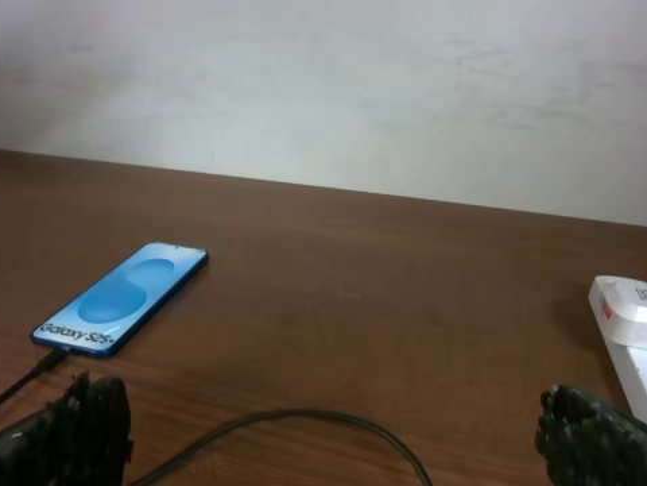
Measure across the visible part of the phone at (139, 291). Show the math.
True span ≈ 15.6 cm
Opposite edges: (66, 347), (196, 248)
Span in pixels = √((196 - 66)² + (347 - 248)²) = 163 px
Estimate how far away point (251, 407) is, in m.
0.300
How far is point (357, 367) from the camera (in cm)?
33.5
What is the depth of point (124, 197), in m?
0.594
